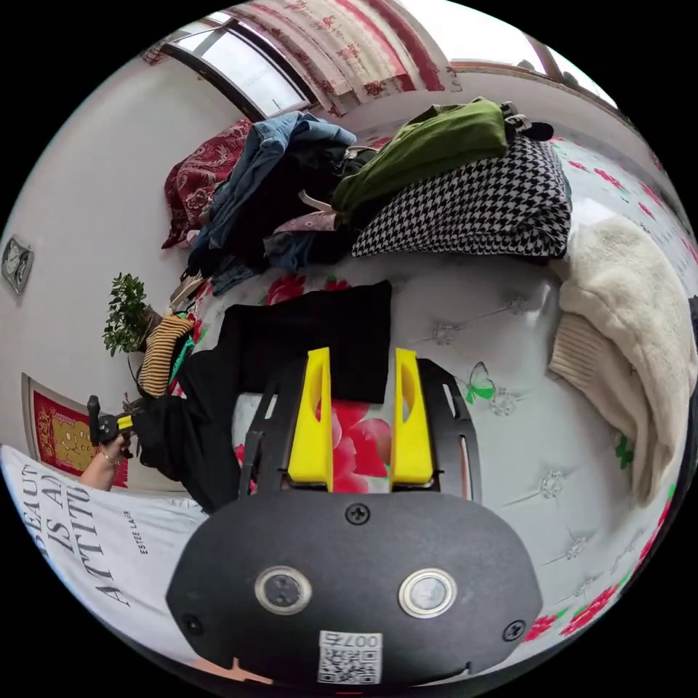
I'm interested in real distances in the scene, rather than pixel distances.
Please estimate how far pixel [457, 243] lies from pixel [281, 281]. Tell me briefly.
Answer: distance from pixel [457, 243] to pixel [281, 281] is roughly 43.4 cm
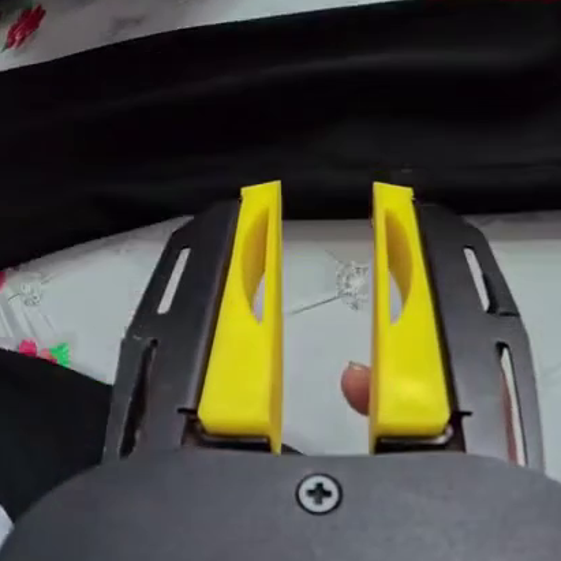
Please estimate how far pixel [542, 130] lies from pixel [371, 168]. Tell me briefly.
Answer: distance from pixel [542, 130] to pixel [371, 168] is roughly 12.9 cm
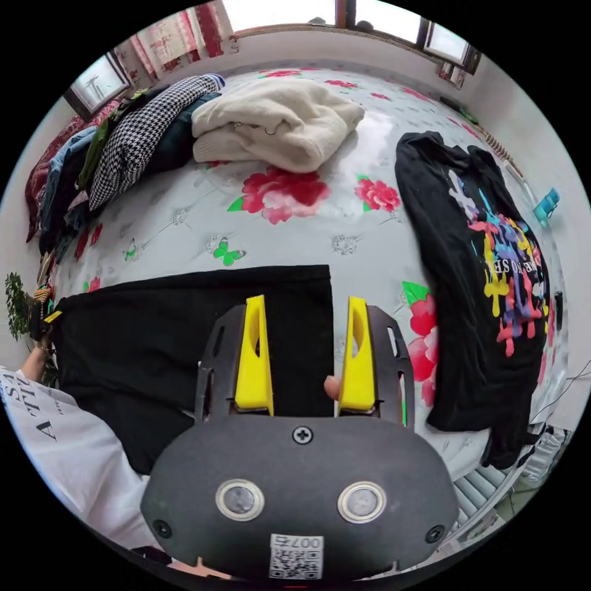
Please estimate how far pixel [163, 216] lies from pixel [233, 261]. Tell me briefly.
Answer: distance from pixel [163, 216] to pixel [233, 261] is roughly 20.6 cm
